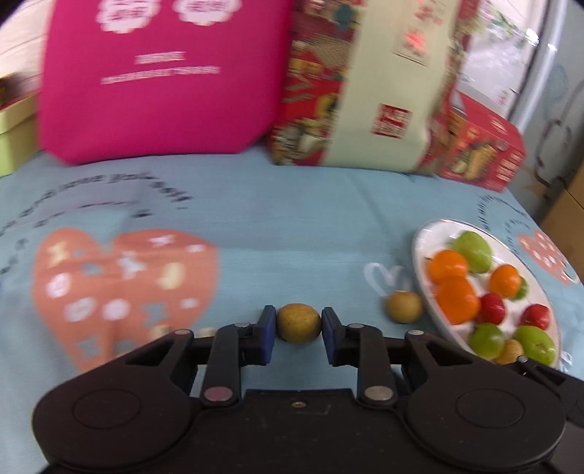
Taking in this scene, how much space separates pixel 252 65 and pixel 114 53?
15.4cm

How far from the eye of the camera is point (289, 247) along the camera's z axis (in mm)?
212

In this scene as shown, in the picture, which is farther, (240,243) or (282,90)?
(282,90)

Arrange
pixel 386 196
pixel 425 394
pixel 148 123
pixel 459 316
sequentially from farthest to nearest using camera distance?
pixel 386 196, pixel 148 123, pixel 459 316, pixel 425 394

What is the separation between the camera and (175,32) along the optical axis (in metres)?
0.190

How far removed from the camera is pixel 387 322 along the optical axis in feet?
0.609

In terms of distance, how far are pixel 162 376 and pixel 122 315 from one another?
104mm

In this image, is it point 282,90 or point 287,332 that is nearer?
point 287,332

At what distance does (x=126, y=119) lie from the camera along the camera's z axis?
0.725ft

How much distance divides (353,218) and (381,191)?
0.247 ft

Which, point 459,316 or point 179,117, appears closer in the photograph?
point 459,316

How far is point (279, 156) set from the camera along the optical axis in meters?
0.301

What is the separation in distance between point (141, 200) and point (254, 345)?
0.171 metres

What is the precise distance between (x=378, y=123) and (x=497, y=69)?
0.462m

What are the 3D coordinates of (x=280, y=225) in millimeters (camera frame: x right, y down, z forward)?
(-15, -20, 229)

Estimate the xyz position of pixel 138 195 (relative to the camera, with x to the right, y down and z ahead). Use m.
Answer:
(-0.141, -0.048, 0.205)

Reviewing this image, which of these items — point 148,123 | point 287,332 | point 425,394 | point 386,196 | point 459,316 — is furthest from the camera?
point 386,196

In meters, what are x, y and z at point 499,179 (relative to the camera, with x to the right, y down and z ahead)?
(0.398, -0.140, 0.418)

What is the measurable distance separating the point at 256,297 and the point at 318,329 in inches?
1.93

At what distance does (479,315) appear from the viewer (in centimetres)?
18.4

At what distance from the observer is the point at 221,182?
25.5cm

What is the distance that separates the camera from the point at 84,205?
0.177 metres

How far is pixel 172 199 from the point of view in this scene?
21.9cm
